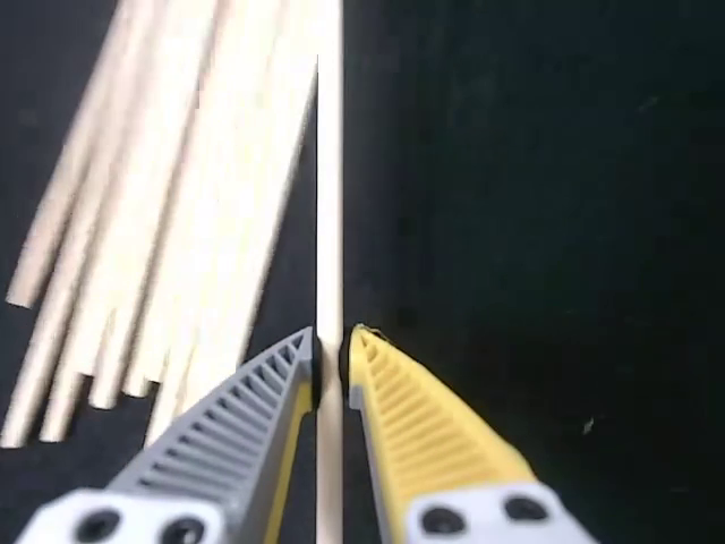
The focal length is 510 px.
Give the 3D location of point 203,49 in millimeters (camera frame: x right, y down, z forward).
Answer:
(-48, -70, 167)

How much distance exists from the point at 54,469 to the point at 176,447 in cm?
10.1

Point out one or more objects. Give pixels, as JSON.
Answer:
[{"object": "single chopstick", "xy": [330, 204]}]

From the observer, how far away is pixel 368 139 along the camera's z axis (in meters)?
0.155

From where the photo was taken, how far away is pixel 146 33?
0.172m

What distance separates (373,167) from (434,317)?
0.048m

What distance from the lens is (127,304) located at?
0.162 metres

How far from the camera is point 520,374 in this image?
0.463 ft

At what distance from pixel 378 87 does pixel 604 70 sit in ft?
0.208

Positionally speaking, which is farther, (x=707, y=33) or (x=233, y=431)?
(x=707, y=33)

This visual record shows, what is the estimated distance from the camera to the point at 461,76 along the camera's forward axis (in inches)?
5.97

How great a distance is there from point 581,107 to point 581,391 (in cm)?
7.8

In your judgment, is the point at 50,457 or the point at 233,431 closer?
the point at 233,431

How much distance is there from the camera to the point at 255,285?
156mm

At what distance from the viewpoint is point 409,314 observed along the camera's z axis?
0.148 metres

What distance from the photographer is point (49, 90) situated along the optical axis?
0.177 metres

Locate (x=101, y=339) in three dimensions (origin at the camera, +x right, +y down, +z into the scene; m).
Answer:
(-0.078, 0.023, 0.162)

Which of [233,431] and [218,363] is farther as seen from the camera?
[218,363]
